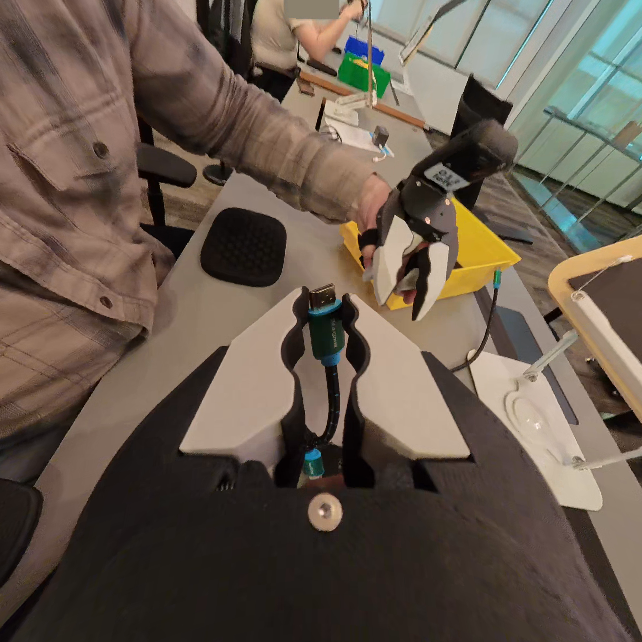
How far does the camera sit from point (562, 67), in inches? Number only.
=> 142.1
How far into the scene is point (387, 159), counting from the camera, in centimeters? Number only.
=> 113.4
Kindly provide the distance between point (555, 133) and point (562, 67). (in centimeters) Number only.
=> 78.6
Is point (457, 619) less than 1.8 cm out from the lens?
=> no
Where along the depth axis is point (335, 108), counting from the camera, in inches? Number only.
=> 51.6
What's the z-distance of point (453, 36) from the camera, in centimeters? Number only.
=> 371.7
